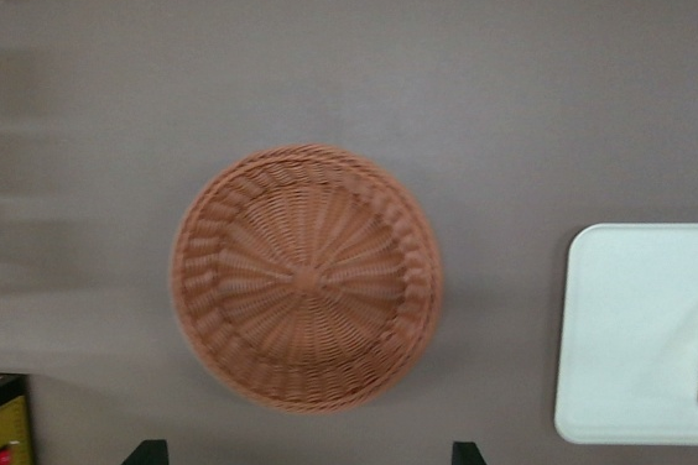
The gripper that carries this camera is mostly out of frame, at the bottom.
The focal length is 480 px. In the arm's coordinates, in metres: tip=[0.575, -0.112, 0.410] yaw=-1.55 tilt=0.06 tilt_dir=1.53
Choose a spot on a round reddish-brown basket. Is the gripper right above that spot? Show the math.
Round reddish-brown basket: pixel (306, 275)
Spot straight below the gripper: (357, 284)
Gap right in the image ~ -0.059 m
Gap up in the image ~ 0.010 m
Image right, in the arm's axes = (cos(yaw), sin(yaw)) = (cos(-1.55), sin(-1.55)) = (0.021, -1.000)
Image up, in the arm's axes = (-sin(yaw), cos(yaw)) = (1.000, 0.021)
Move = gap right * image right + gap up * image up = -0.059 * (0.021, -1.000) + 0.010 * (1.000, 0.021) = (0.009, 0.059) m
Goal = tip + move = (0.575, -0.112) + (0.009, 0.059) = (0.584, -0.053) m
Length of the move = sqrt(0.009**2 + 0.059**2) = 0.060 m
Lined up (within 0.02 m)? 0.060 >= 0.02, so no
